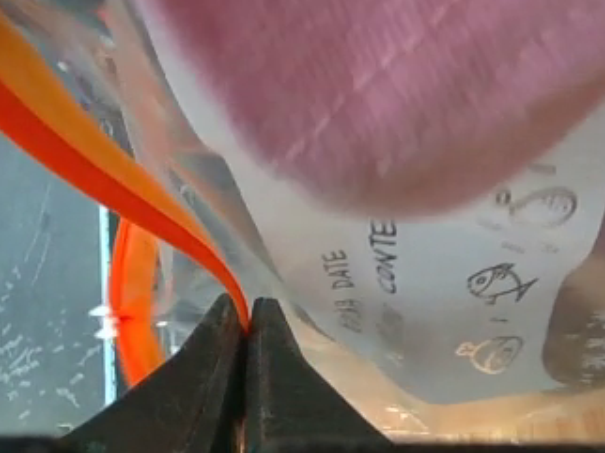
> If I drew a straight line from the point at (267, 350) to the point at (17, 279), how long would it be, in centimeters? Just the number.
45.9
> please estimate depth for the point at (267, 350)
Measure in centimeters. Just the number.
11.2
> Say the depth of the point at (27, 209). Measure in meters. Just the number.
0.537
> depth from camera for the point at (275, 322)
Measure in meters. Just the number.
0.127
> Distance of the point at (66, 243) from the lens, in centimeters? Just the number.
48.8
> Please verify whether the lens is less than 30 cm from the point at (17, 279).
No.
